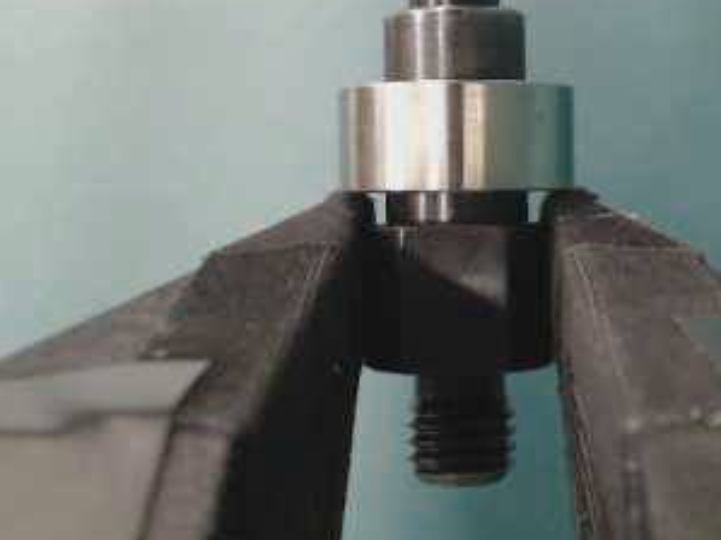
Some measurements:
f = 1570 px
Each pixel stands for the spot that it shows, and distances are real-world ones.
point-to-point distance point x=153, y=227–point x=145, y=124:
0.02 m
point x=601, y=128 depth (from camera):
0.27 m
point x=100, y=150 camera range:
0.28 m
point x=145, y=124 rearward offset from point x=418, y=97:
0.13 m
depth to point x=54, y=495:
0.07 m
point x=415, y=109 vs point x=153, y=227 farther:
point x=153, y=227
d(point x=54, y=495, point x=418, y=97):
0.09 m
